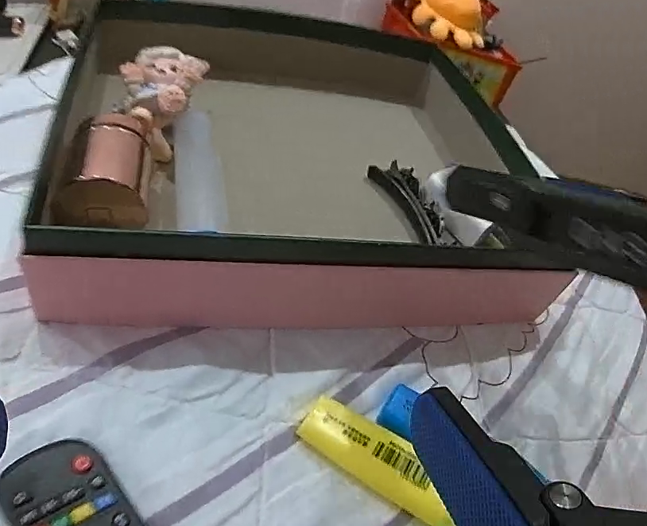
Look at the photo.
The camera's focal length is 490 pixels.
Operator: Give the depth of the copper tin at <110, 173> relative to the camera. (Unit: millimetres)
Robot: 196 millimetres
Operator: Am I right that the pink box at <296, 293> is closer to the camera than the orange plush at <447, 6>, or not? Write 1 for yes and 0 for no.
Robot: 1
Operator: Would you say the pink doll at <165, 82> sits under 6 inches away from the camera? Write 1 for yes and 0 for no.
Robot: 0
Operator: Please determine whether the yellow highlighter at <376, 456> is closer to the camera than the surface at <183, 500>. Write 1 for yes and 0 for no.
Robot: 0
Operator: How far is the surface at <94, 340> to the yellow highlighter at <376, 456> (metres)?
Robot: 0.130 metres
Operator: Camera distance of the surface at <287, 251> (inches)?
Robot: 7.5 inches
